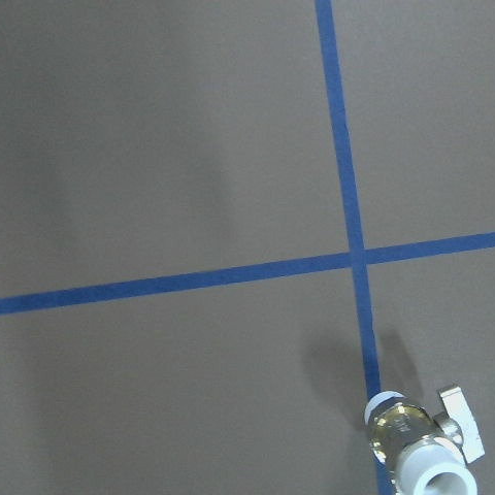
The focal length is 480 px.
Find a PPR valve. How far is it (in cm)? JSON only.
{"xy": [426, 451], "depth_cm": 24.5}
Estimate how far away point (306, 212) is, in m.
0.306
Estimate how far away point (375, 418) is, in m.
0.292
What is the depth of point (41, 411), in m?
0.296
